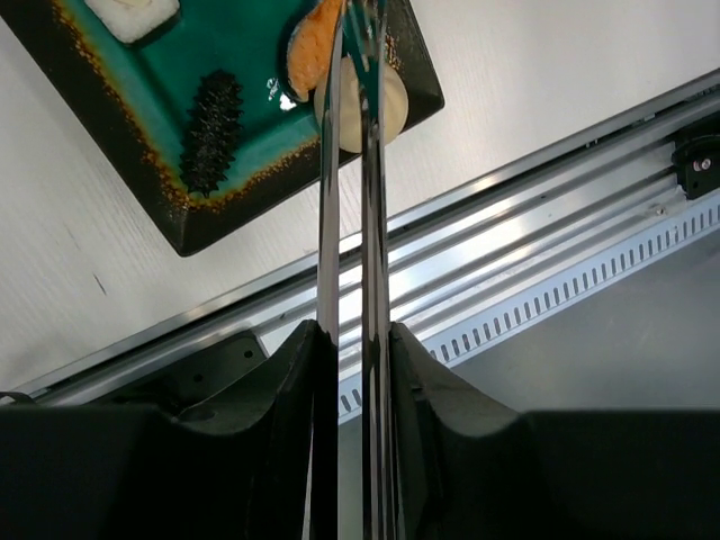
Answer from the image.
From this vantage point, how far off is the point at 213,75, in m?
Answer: 0.263 m
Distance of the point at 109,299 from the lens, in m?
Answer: 0.296 m
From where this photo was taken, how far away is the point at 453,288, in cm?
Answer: 37.4 cm
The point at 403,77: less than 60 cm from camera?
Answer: Yes
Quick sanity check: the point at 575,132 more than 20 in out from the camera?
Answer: No
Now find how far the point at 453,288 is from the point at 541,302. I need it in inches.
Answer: 3.7 in
